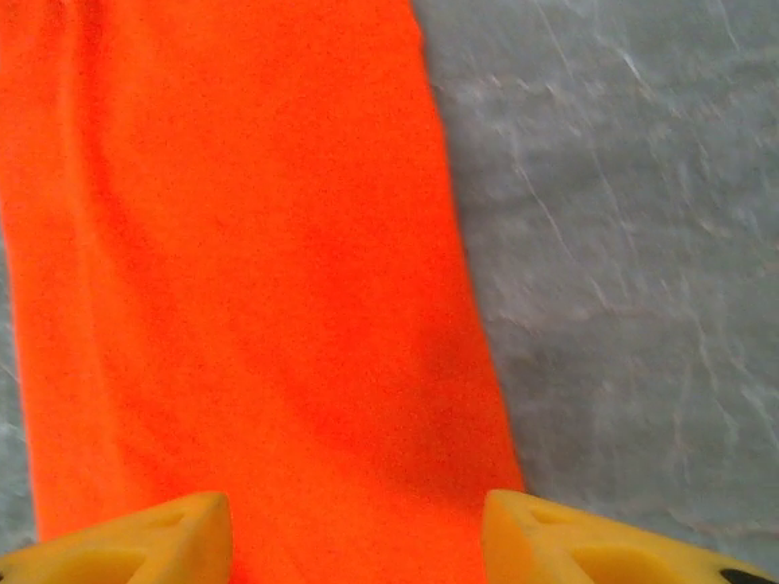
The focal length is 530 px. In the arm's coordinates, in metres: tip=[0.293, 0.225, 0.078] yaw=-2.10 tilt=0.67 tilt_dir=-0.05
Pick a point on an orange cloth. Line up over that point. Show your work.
Orange cloth: at (245, 315)
Spot straight below the gripper: (427, 467)
Gap right in the image ~ -0.060 m
Gap up in the image ~ 0.046 m
Image right, in the arm's axes = (cos(yaw), sin(yaw)) = (cos(-2.10), sin(-2.10)) = (-0.505, -0.863)
Image up, in the arm's axes = (-sin(yaw), cos(yaw)) = (0.863, -0.505)
Move = gap right * image right + gap up * image up = -0.060 * (-0.505, -0.863) + 0.046 * (0.863, -0.505) = (0.070, 0.029) m
Goal = tip + move = (0.293, 0.225) + (0.070, 0.029) = (0.363, 0.254) m
Distance to move = sqrt(0.070**2 + 0.029**2) = 0.076 m
Lined up already (within 0.02 m)? 0.076 >= 0.02, so no
